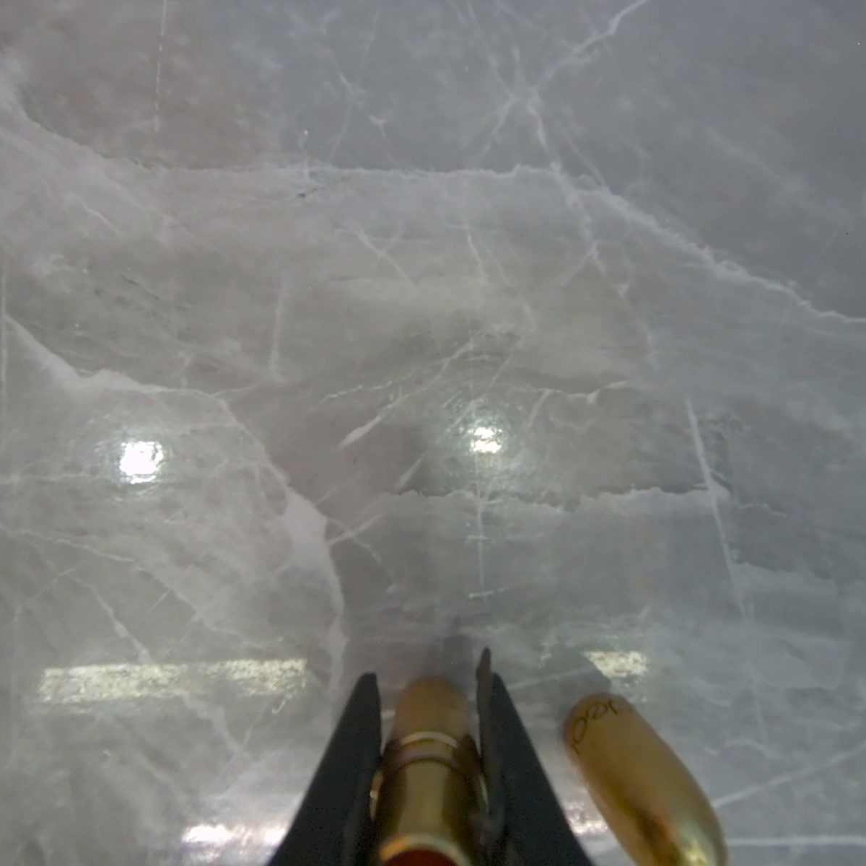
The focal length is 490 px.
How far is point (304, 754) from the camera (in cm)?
11.5
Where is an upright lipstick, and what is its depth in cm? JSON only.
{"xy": [426, 758], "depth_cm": 7.8}
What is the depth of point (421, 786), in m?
0.07
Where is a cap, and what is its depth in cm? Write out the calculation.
Location: (638, 779)
Edges: (602, 815), (684, 764)
Size in the image = sqrt((684 - 602)^2 + (815 - 764)^2) = 97 px
Actual size: about 1.9 cm
Depth = focal length * actual size / size in the image = 490 * 1.9 / 97 = 9.6 cm
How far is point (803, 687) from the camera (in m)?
0.12
